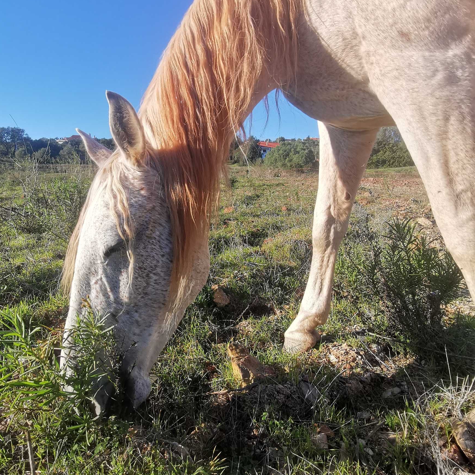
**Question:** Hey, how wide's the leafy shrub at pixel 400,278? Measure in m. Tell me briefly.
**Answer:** The leafy shrub at pixel 400,278 measures 0.48 meters across.

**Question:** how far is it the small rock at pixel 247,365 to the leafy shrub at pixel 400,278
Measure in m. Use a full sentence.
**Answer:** From the small rock at pixel 247,365 to the leafy shrub at pixel 400,278 it is 0.67 meters.

